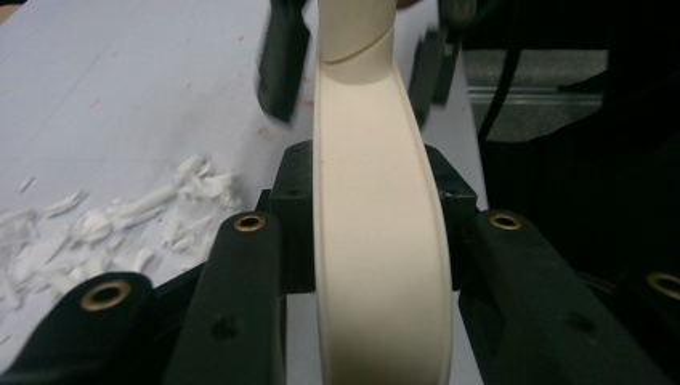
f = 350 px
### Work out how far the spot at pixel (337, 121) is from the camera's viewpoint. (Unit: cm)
9.1 cm

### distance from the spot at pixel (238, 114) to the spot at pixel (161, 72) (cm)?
10.4 cm

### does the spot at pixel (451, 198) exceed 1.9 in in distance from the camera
yep

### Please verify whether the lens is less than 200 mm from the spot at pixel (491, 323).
yep

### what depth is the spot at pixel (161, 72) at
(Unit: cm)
31.6 cm

